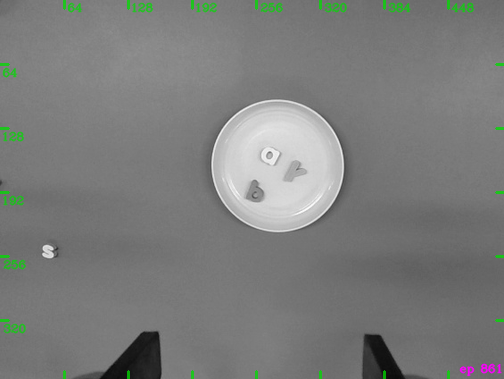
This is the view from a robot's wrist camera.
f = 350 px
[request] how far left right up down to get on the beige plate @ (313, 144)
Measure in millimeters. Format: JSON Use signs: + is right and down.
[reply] {"right_mm": 54, "down_mm": -125}
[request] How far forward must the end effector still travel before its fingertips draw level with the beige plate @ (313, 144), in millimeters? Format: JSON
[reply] {"answer_mm": 378}
